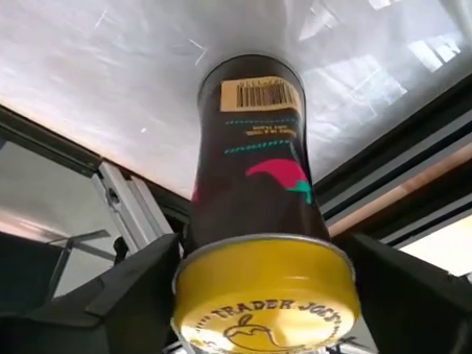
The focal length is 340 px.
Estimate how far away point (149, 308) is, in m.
0.08
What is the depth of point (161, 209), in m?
0.21
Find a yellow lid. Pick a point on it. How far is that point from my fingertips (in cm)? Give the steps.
Where the fingertips would meet: at (267, 248), depth ≈ 10.9 cm
Yellow lid: at (266, 299), depth ≈ 7.9 cm
Forward = object depth − fingertip depth = 7.9 − 10.9 = -3.0 cm
Right of the fingertips ≈ -0.3 cm
Down from the fingertips ≈ 0.7 cm
Distance = √(forward² + right² + down²) = √((-3.0)² + (-0.3)² + 0.7²) = 3.1 cm
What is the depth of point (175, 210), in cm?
21.8
